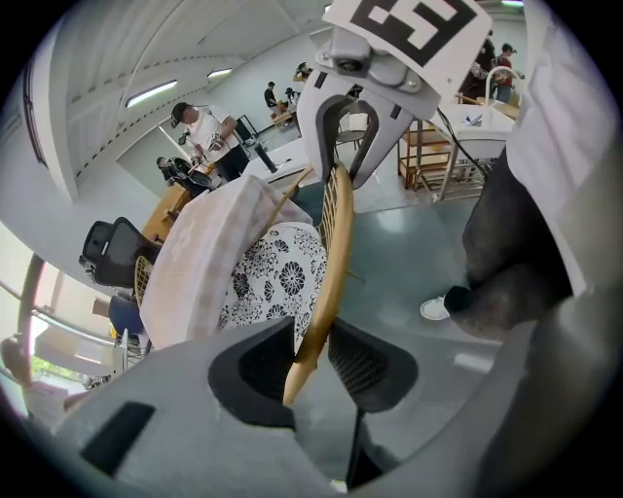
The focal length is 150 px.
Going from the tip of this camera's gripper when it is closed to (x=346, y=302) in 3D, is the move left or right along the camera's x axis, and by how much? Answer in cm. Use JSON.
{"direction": "right", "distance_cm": 17.8}

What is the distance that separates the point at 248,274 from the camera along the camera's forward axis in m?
0.488

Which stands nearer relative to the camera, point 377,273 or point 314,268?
point 314,268

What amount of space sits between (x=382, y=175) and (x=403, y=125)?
171.7 cm

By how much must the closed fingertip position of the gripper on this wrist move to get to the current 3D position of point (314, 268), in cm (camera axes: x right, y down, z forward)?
(-0.1, 1.0, 28.8)

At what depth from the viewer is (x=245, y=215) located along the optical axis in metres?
0.411

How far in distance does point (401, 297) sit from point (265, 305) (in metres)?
0.648

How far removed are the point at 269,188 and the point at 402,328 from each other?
84.7cm

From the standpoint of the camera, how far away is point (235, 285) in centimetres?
45.9

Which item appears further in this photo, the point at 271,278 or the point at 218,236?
the point at 271,278

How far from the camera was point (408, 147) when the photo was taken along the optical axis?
3.021ft

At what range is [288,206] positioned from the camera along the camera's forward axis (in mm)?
594

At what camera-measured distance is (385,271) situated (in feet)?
2.472

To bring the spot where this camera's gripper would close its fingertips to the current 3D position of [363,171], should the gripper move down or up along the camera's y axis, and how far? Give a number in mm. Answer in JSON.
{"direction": "up", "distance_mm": 129}

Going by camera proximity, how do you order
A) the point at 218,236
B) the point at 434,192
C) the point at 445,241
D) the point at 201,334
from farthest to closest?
the point at 434,192
the point at 445,241
the point at 218,236
the point at 201,334

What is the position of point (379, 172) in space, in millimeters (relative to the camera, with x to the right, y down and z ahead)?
(779, -856, 1525)

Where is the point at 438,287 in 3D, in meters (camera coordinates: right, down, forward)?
(0.639, 0.211, 0.596)

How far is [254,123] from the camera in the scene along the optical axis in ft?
14.195

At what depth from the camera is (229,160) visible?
4.015 feet

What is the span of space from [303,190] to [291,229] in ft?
2.495

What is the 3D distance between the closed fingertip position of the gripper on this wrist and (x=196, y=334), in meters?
0.329

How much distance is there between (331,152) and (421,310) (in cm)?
78.3

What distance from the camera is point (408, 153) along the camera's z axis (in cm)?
96.8

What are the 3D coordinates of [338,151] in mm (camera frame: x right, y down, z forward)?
(403, -1471, 2032)

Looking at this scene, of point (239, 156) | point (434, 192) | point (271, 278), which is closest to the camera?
point (271, 278)

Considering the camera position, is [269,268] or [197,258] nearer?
[197,258]

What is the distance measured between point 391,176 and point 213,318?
6.074 feet
